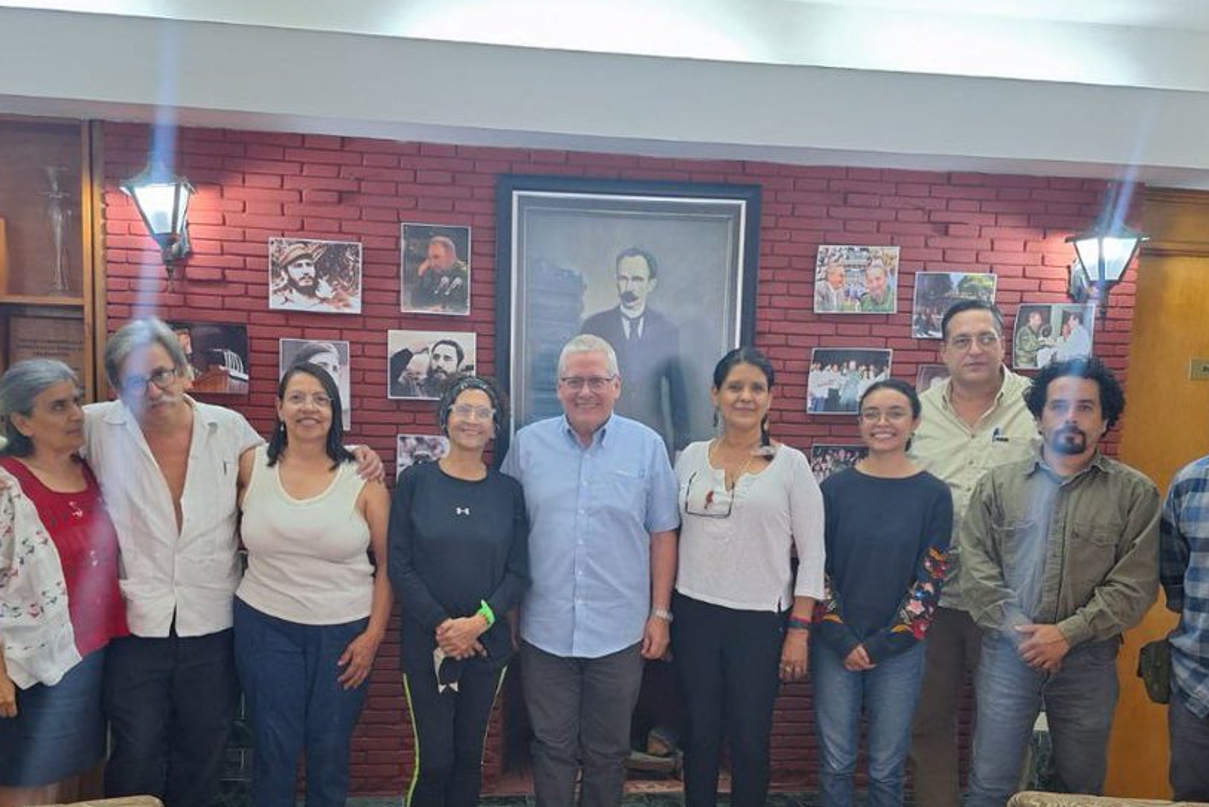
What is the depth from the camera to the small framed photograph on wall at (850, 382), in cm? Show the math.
Edge pixels: (808, 373), (890, 373)
Actual span parallel to the image plane ≈ 32.1 cm
Span in pixels = 890 − 808 = 82 px
Focal length ≈ 1180 px
Distance from the camera = focal length × actual span ÷ span in pixels = 1180 × 32.1 ÷ 82 = 461.9 cm
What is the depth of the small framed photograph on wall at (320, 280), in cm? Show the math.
Edge pixels: (267, 275), (362, 275)
Actual span parallel to the image plane ≈ 34.4 cm
Span in pixels = 362 − 267 = 95 px
Distance from the camera = focal length × actual span ÷ span in pixels = 1180 × 34.4 ÷ 95 = 427.3 cm
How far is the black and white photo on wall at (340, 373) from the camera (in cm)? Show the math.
Edge pixels: (344, 340), (344, 429)
Actual span parallel to the image plane ≈ 32.5 cm
Span in pixels = 429 − 340 = 89 px
Distance from the camera = focal length × actual span ÷ span in pixels = 1180 × 32.5 ÷ 89 = 430.9 cm
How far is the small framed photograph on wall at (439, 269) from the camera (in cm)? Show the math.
Edge pixels: (435, 224), (435, 315)
Actual span parallel to the image plane ≈ 33.6 cm
Span in pixels = 315 − 224 = 91 px
Distance from the camera = focal length × actual span ÷ span in pixels = 1180 × 33.6 ÷ 91 = 435.7 cm
